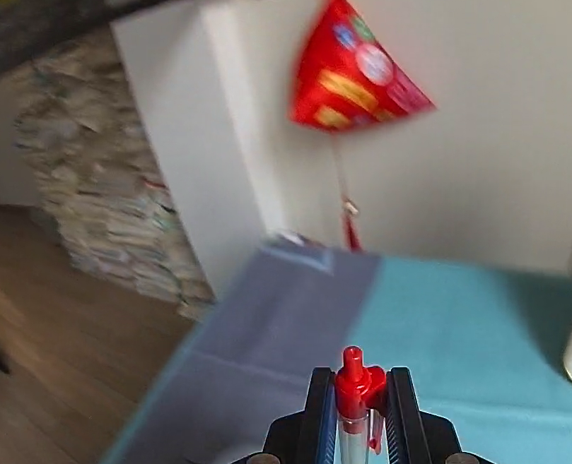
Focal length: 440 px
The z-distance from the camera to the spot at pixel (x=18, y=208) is 259.4 cm.
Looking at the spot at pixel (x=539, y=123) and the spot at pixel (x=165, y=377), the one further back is the spot at pixel (x=539, y=123).
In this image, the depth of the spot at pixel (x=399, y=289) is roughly 45.5 cm.
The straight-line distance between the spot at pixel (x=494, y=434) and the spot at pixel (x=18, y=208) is 308.7 cm.
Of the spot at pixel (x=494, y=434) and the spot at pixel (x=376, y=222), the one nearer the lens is the spot at pixel (x=494, y=434).
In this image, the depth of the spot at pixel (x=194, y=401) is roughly 39.7 cm.
